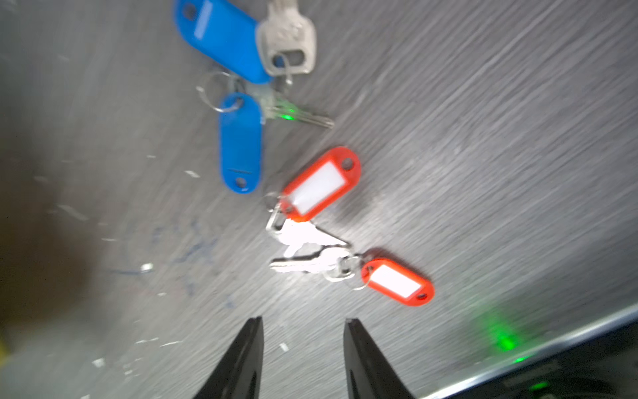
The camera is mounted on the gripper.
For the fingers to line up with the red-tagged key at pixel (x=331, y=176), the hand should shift 1.1 cm to the right.
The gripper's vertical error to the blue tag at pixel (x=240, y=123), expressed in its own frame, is 7.0 cm up.
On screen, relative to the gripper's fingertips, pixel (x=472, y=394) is lower.
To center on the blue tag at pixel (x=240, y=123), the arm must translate left.
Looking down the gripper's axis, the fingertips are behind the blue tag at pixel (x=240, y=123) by 5.3 cm.
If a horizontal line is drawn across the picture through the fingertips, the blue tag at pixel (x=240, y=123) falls above it.
